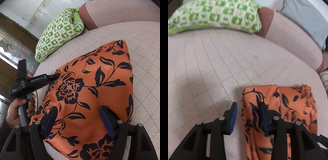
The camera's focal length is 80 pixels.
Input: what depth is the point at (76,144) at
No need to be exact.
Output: Around 3 inches.
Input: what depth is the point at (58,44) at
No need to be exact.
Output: Around 20 inches.
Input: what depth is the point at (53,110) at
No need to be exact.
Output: Around 4 inches.
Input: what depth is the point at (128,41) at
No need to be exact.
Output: Around 8 inches.
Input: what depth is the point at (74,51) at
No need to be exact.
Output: Around 14 inches.
